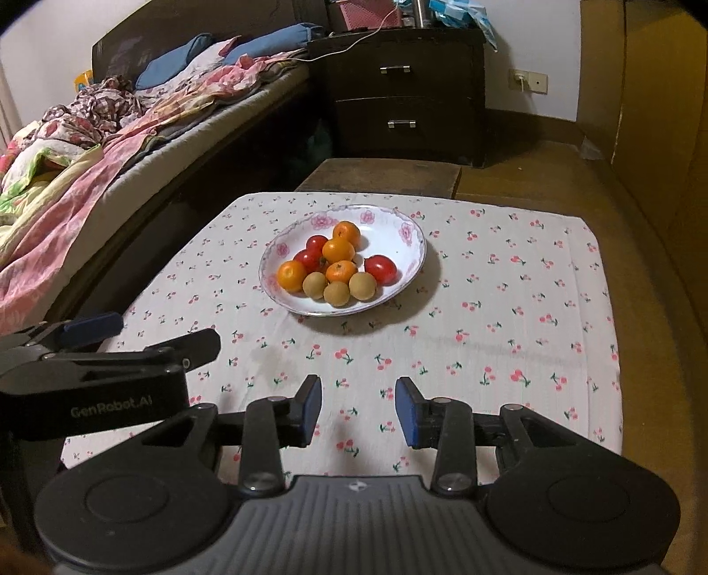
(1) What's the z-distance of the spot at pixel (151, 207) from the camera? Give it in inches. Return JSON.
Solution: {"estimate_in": 18.7}
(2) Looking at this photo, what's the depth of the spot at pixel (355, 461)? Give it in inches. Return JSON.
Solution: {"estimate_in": 9.6}
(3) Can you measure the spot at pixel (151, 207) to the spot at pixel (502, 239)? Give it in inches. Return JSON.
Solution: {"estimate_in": 21.8}
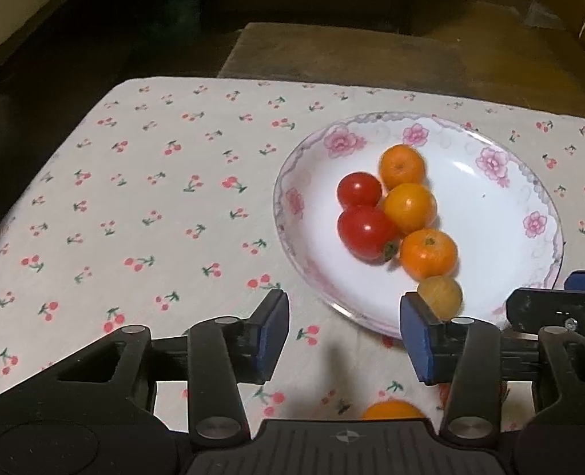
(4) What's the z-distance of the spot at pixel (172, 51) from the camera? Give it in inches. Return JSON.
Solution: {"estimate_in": 33.3}
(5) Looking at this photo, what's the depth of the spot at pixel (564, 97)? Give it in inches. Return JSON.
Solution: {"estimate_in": 34.5}
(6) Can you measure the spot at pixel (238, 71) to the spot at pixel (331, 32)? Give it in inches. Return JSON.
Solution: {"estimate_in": 5.7}
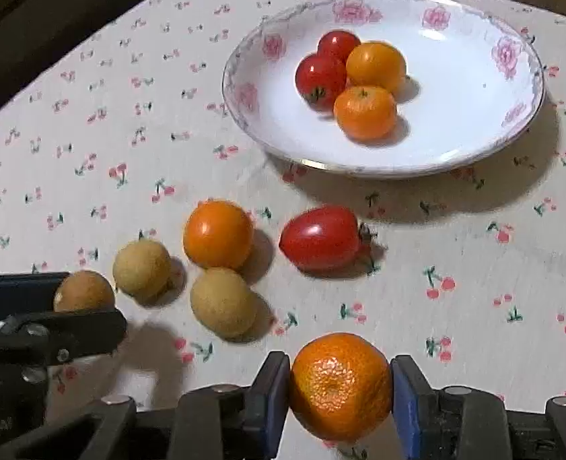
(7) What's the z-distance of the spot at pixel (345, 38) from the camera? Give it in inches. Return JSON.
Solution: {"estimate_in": 11.9}
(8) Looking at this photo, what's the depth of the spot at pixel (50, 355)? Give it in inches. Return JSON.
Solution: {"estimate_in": 6.0}
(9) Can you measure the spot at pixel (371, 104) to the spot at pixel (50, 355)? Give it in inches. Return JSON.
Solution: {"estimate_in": 7.8}
